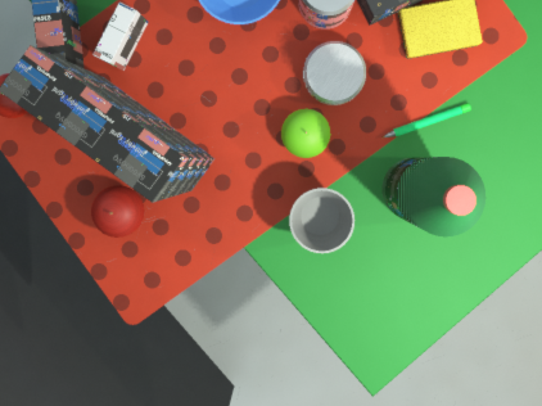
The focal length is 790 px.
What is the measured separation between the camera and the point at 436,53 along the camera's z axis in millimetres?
1075

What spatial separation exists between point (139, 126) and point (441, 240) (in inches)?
19.56

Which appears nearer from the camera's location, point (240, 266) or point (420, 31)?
point (420, 31)

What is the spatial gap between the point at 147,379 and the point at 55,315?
24.4 cm

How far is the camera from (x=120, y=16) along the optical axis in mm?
1009

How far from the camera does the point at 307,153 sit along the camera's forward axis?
1.04 m

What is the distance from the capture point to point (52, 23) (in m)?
1.00

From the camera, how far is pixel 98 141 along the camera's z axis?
789 millimetres

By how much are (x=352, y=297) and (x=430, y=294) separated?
0.359 ft

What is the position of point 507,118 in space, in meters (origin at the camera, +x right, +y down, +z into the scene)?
(0.330, -0.117, 1.083)

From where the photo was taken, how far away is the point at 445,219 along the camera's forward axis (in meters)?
0.82

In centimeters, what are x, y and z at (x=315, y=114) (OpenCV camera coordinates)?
(5.9, -11.7, 104.0)

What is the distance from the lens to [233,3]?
3.543 feet

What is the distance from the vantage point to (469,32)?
1.05 m

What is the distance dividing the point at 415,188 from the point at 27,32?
142.6cm
